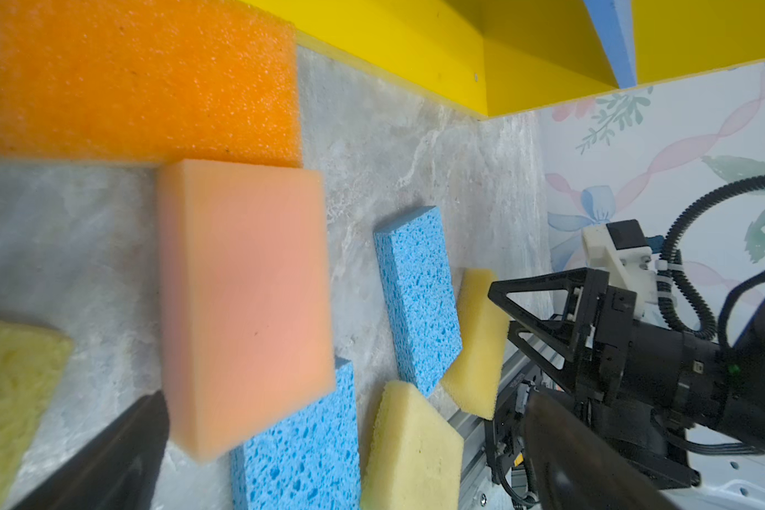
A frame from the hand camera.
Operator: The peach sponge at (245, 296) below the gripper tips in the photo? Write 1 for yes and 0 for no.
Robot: 0
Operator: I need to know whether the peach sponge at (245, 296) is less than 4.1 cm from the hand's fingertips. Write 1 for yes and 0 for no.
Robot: 0
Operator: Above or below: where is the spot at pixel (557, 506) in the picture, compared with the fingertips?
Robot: below
